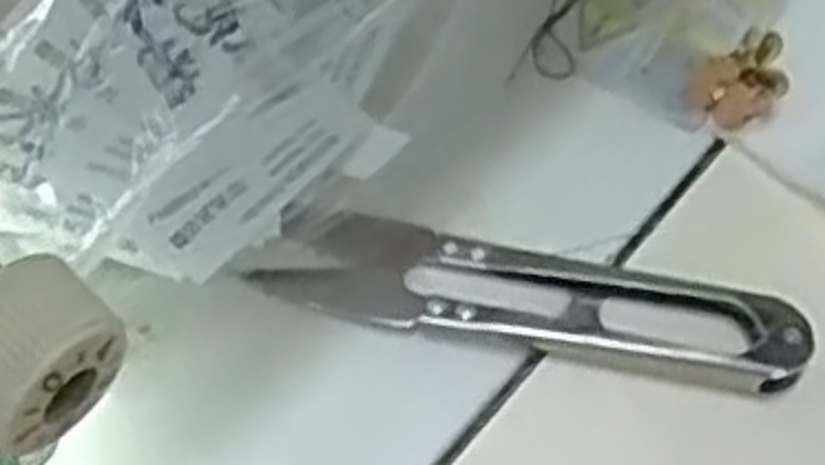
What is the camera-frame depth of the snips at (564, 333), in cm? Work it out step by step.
Opposite edges: (246, 272), (797, 379)
Actual size parallel to the image plane ≈ 11.8 cm
Apparent size = √((797 − 246)² + (379 − 272)²) = 561 px
Focal length ≈ 1330 px
Depth = focal length × actual size / apparent size = 1330 × 11.8 / 561 = 28.0 cm
